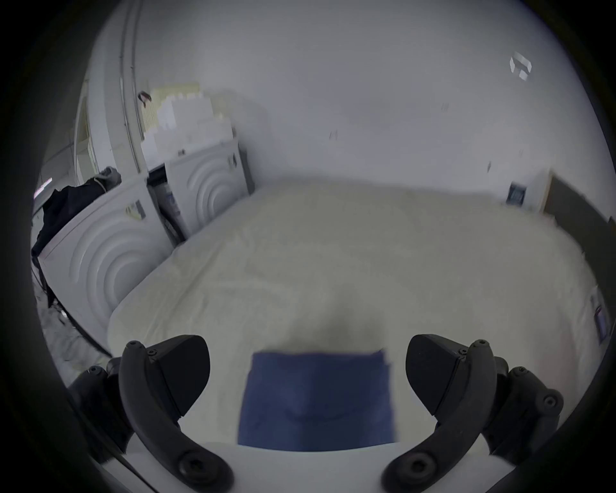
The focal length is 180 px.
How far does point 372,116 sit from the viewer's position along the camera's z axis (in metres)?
0.61

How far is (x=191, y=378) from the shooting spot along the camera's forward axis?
5.9 cm
